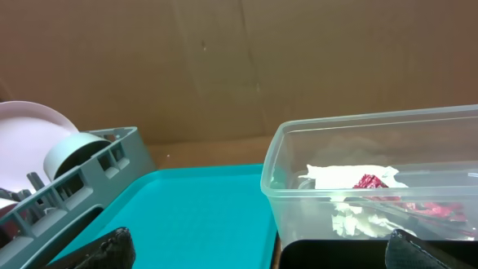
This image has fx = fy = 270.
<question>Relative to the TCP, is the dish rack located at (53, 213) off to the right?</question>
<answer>No</answer>
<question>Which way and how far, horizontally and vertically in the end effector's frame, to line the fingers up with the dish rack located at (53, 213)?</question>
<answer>29.8 cm to the left; 17.4 cm down</answer>
